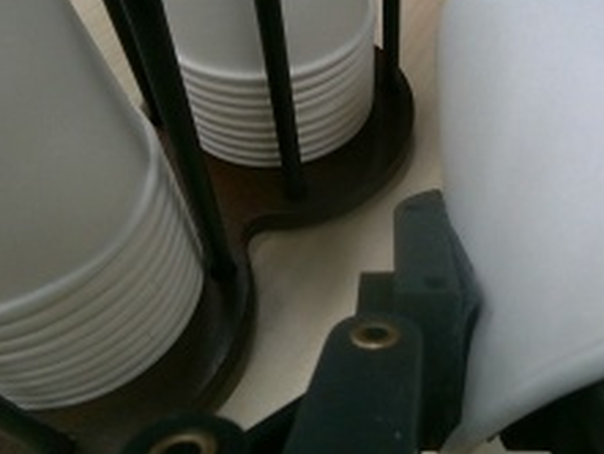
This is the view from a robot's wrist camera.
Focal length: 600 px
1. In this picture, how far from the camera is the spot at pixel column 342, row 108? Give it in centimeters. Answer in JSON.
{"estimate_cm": 20.8}
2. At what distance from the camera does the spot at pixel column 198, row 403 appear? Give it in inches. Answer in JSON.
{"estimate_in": 6.9}
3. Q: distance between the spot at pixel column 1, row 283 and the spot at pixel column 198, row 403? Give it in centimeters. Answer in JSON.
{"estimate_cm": 6.7}
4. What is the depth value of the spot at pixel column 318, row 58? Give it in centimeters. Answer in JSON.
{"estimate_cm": 18.6}
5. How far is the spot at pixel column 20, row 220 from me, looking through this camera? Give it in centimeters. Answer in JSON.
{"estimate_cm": 12.4}
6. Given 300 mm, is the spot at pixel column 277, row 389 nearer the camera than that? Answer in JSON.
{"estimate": true}
